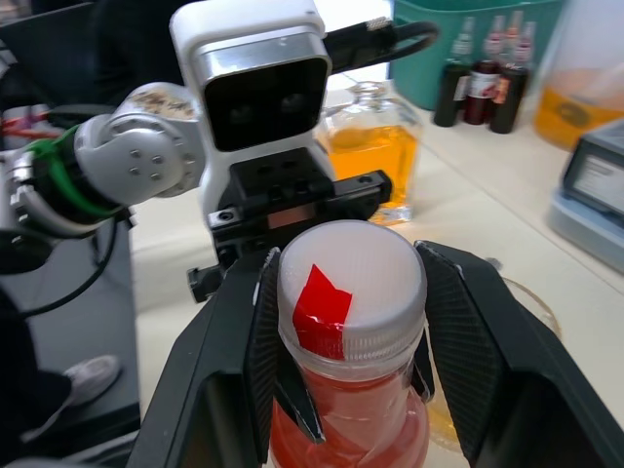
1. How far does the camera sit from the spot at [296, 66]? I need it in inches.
4.5 inches.
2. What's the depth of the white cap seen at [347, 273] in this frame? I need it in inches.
3.6 inches.
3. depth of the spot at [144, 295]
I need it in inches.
13.1 inches.
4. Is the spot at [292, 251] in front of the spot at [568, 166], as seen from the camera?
Yep.
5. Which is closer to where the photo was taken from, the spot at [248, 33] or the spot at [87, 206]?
The spot at [248, 33].
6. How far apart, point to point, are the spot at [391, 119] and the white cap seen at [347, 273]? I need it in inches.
11.0 inches.
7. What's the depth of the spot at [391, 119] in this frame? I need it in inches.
13.4 inches.
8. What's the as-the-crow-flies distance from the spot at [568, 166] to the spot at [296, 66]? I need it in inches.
14.4 inches.
